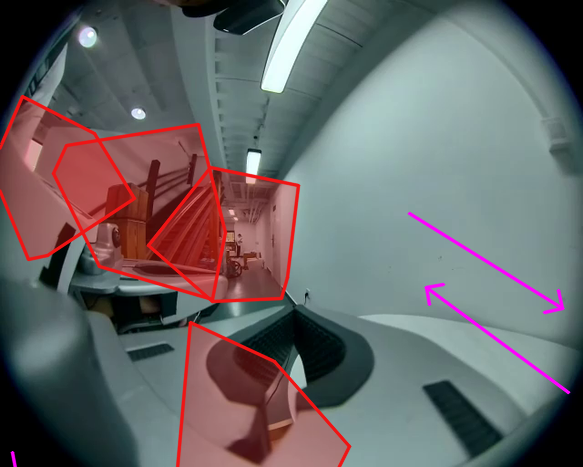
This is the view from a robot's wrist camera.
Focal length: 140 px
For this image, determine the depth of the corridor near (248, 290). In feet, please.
8.6
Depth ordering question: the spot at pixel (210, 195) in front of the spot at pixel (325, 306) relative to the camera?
no
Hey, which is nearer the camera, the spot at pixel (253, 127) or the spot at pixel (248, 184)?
spot at pixel (253, 127)
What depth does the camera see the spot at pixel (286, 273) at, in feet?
7.8
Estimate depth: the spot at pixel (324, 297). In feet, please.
3.9
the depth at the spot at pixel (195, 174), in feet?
12.3
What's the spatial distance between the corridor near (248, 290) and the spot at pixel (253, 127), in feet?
9.4
